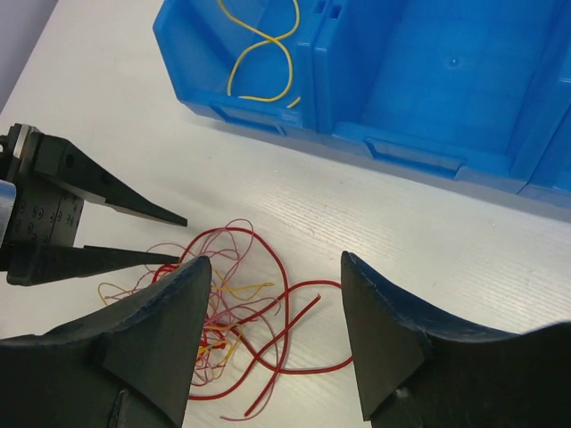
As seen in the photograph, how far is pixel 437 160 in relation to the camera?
0.257 m

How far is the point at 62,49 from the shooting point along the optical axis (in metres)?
0.510

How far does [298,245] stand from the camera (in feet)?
1.075

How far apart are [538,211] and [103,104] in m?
0.494

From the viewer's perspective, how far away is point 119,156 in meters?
0.427

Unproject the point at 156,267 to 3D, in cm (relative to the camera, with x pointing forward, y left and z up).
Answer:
(37.4, 13.9, -5.4)

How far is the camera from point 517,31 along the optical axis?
0.981 feet

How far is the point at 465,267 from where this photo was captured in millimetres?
278

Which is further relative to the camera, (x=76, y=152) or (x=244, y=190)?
(x=244, y=190)

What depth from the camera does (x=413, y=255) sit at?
0.960 ft

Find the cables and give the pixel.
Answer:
(232, 312)

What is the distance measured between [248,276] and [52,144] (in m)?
0.199

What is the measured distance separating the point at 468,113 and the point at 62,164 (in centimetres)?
30.5

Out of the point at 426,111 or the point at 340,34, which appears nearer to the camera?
the point at 340,34

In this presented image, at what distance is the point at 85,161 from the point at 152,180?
19.6 centimetres

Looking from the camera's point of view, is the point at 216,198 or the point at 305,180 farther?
the point at 216,198

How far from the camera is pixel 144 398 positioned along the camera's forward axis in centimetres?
8.1

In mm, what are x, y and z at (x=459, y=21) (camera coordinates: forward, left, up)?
(318, -158, 178)
